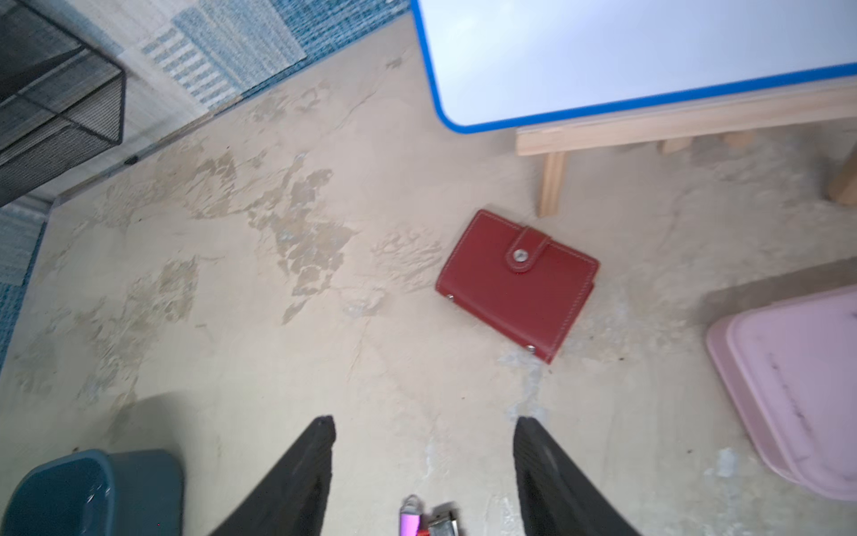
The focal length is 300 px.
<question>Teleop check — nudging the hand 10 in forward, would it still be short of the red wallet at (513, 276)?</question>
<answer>no</answer>
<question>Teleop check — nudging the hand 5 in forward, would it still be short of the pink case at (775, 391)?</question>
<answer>no</answer>
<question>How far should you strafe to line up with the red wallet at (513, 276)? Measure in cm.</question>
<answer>right: 7.0 cm</answer>
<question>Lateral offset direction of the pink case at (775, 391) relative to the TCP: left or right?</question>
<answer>right</answer>
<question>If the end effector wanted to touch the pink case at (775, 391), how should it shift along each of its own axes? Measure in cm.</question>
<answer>right: 19.0 cm, then down: 4.2 cm, then forward: 5.6 cm</answer>
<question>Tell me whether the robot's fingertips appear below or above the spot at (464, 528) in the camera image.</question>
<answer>above</answer>
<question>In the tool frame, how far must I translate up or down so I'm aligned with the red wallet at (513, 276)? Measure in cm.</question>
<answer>down: 2.6 cm</answer>
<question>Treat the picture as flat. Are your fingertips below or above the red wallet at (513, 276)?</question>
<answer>below</answer>
